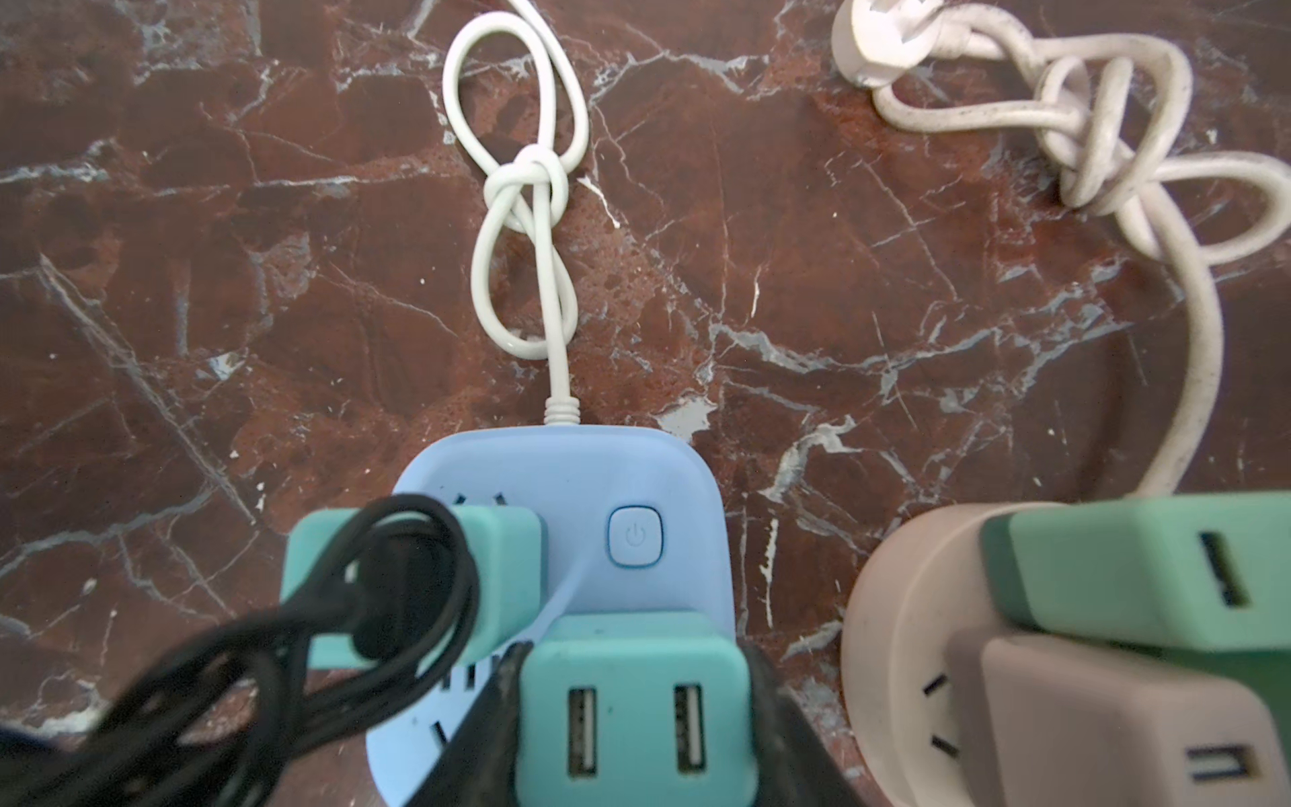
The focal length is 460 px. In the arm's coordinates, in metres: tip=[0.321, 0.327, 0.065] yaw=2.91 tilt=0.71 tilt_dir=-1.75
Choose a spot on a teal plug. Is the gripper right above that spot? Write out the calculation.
Teal plug: at (636, 705)
Where the gripper would land: (623, 667)
Error right in the picture ≈ 0.002 m
Error up in the picture ≈ -0.001 m
Picture right, in the arm's axes = (cos(yaw), sin(yaw)) = (cos(2.91), sin(2.91)) = (-0.973, 0.230)
Picture up, in the arm's axes = (-sin(yaw), cos(yaw)) = (-0.230, -0.973)
Move = error right × picture right + error up × picture up = 0.002 × (-0.973, 0.230) + (-0.001) × (-0.230, -0.973) = (-0.002, 0.001) m
New position = tip + move = (0.321, 0.327) + (-0.002, 0.001) = (0.319, 0.328) m
Distance to move = √((-0.002)² + 0.001²) = 0.002 m
Lined up (within 0.02 m)? 0.002 < 0.02, so yes
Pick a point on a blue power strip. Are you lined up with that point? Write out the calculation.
Blue power strip: at (629, 475)
Where the gripper would land: (623, 667)
Error right in the picture ≈ 0.000 m
Error up in the picture ≈ 0.040 m
Picture right, in the arm's axes = (cos(yaw), sin(yaw)) = (cos(2.91), sin(2.91)) = (-0.973, 0.230)
Picture up, in the arm's axes = (-sin(yaw), cos(yaw)) = (-0.230, -0.973)
Move = error right × picture right + error up × picture up = 0.000 × (-0.973, 0.230) + 0.040 × (-0.230, -0.973) = (-0.009, -0.039) m
New position = tip + move = (0.321, 0.327) + (-0.009, -0.039) = (0.312, 0.288) m
Distance to move = √((-0.009)² + (-0.039)²) = 0.040 m
Lined up (within 0.02 m)? 0.040 ≥ 0.02, so no
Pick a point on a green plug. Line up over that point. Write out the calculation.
Green plug: at (1118, 559)
Where the gripper would land: (623, 667)
Error right in the picture ≈ 0.098 m
Error up in the picture ≈ 0.020 m
Picture right, in the arm's axes = (cos(yaw), sin(yaw)) = (cos(2.91), sin(2.91)) = (-0.973, 0.230)
Picture up, in the arm's axes = (-sin(yaw), cos(yaw)) = (-0.230, -0.973)
Move = error right × picture right + error up × picture up = 0.098 × (-0.973, 0.230) + 0.020 × (-0.230, -0.973) = (-0.100, 0.003) m
New position = tip + move = (0.321, 0.327) + (-0.100, 0.003) = (0.221, 0.330) m
Distance to move = √((-0.100)² + 0.003²) = 0.100 m
Lined up before moving (within 0.02 m)? 0.100 ≥ 0.02, so no
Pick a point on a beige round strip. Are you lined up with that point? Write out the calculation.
Beige round strip: at (902, 629)
Where the gripper would land: (623, 667)
Error right in the picture ≈ 0.073 m
Error up in the picture ≈ 0.001 m
Picture right, in the arm's axes = (cos(yaw), sin(yaw)) = (cos(2.91), sin(2.91)) = (-0.973, 0.230)
Picture up, in the arm's axes = (-sin(yaw), cos(yaw)) = (-0.230, -0.973)
Move = error right × picture right + error up × picture up = 0.073 × (-0.973, 0.230) + 0.001 × (-0.230, -0.973) = (-0.071, 0.016) m
New position = tip + move = (0.321, 0.327) + (-0.071, 0.016) = (0.250, 0.343) m
Distance to move = √((-0.071)² + 0.016²) = 0.073 m
Lined up (within 0.02 m)? 0.073 ≥ 0.02, so no
